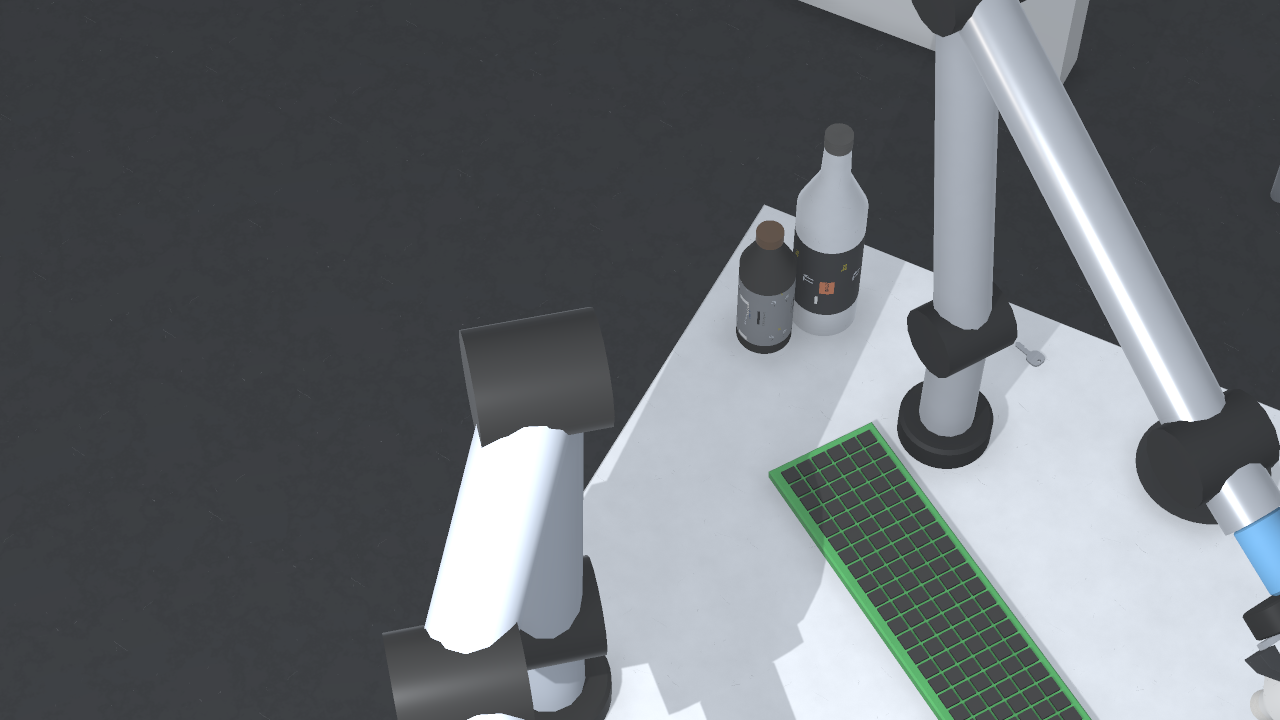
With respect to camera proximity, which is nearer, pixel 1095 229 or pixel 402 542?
pixel 1095 229

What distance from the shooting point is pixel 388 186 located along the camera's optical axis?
3856 millimetres

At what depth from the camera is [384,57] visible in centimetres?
401.1

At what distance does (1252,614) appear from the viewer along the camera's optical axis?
2.101 m

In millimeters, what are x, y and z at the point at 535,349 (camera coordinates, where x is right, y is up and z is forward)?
(-80, 8, 1889)

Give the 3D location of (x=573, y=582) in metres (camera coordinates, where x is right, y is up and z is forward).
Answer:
(-0.060, -0.201, 2.231)

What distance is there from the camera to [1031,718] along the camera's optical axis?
245.4cm

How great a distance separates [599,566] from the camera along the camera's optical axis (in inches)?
101.39

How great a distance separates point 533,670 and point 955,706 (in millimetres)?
430

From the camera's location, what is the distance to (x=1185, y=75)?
3.984m

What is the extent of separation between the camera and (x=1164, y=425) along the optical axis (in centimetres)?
212.3

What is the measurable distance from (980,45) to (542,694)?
2.502ft

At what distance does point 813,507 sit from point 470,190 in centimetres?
139.5

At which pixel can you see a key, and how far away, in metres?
(1031, 355), 2.726 metres

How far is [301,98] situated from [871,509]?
168.0 centimetres

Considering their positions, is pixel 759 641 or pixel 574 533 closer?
pixel 574 533

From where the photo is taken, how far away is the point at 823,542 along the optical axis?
2.575 m
